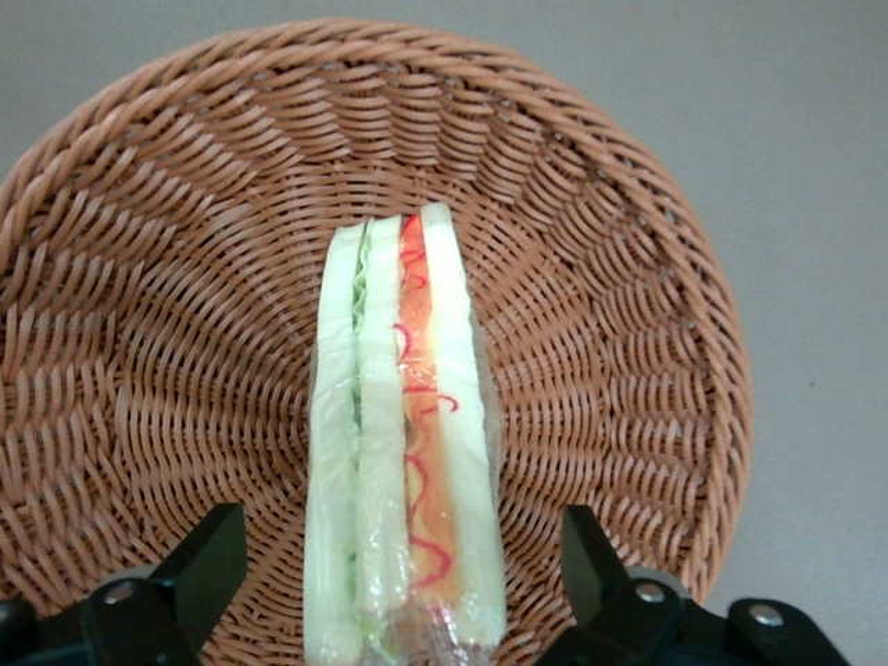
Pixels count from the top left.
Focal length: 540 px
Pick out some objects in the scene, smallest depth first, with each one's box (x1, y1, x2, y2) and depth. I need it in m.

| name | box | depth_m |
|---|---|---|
| wrapped sandwich | [304, 204, 506, 665] | 0.128 |
| brown wicker basket | [0, 21, 751, 665] | 0.221 |

